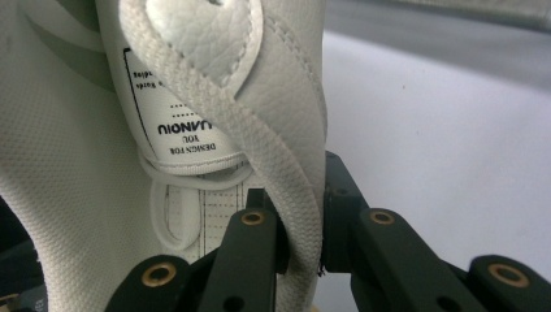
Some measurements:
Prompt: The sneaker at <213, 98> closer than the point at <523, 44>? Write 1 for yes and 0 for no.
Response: 1

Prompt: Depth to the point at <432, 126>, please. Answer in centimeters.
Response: approx. 23.7 cm

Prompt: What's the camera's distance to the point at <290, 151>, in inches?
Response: approx. 2.7 in

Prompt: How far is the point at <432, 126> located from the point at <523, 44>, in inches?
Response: approx. 3.3 in

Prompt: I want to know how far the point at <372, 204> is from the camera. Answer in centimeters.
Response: approx. 25.3 cm

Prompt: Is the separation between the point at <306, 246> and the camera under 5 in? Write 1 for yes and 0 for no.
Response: 1

